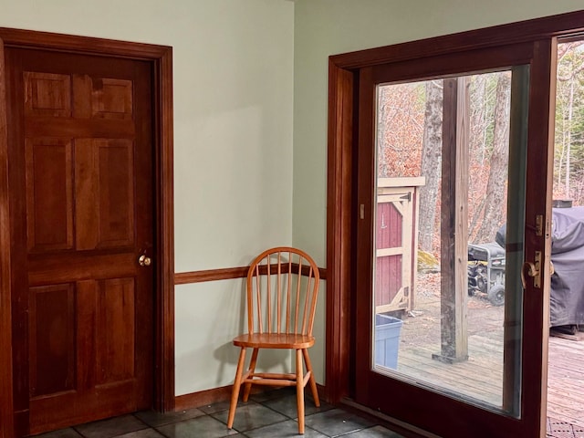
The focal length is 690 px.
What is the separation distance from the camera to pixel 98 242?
3.60 metres

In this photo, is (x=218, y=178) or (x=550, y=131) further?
(x=218, y=178)

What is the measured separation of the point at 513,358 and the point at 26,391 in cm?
237

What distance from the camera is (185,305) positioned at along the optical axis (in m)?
3.84

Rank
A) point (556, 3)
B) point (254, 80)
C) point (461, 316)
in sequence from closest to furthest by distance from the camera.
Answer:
point (556, 3), point (461, 316), point (254, 80)

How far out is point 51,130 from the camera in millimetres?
3412

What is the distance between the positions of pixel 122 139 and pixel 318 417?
1845mm

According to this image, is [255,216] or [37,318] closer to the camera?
[37,318]

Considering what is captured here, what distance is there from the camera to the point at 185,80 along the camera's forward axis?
373cm

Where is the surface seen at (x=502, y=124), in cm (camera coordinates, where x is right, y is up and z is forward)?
(96, 43, 314)

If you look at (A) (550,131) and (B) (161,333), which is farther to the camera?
(B) (161,333)

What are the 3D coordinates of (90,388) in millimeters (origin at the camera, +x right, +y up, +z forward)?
(-1071, -901, 3648)

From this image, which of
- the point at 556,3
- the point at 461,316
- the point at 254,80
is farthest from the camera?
the point at 254,80

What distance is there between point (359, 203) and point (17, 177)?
182 cm

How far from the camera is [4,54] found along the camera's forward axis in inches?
126

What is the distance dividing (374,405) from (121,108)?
2138 millimetres

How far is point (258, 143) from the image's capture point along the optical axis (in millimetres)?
4051

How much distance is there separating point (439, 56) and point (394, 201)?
81 centimetres

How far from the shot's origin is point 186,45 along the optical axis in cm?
372

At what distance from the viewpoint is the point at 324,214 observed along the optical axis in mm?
4012

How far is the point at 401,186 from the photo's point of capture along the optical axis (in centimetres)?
369

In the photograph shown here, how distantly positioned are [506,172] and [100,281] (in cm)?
212

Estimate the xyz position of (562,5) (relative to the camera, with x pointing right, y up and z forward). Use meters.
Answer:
(1.09, 0.86, 2.77)
